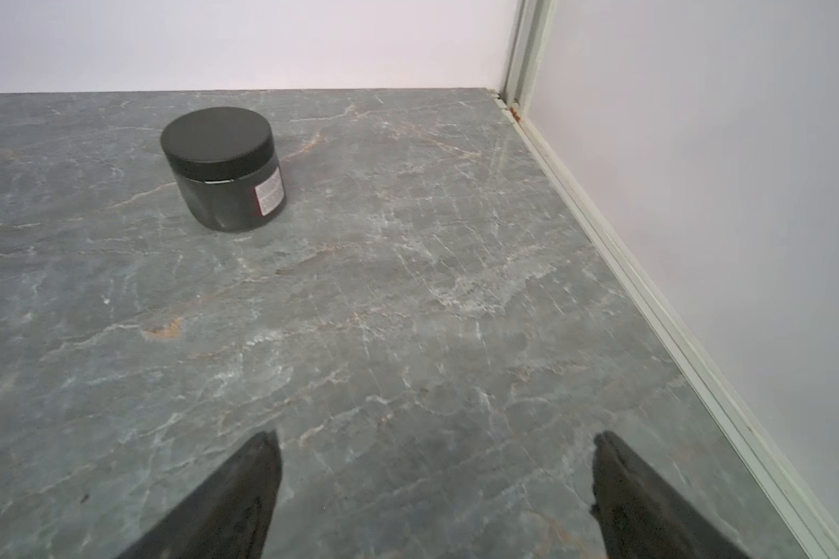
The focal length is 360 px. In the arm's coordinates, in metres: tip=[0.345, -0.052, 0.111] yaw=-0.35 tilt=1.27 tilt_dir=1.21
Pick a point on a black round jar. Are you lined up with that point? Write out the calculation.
Black round jar: at (221, 164)
Where the gripper would land, going straight down: (417, 538)
Offset right in the image ≈ -0.136 m
Offset up in the image ≈ 0.169 m
Image right, in the arm's axes = (cos(yaw), sin(yaw)) = (cos(-0.35), sin(-0.35)) = (0.939, -0.343)
Image up, in the arm's axes = (-sin(yaw), cos(yaw)) = (0.343, 0.939)
Move = offset right * image right + offset up * image up = -0.136 * (0.939, -0.343) + 0.169 * (0.343, 0.939) = (-0.070, 0.205) m
Target = tip + move = (0.345, -0.052) + (-0.070, 0.205) = (0.275, 0.153) m
Distance to move = sqrt((-0.070)^2 + 0.205^2) = 0.217 m
Lined up (within 0.02 m)? 0.217 >= 0.02, so no
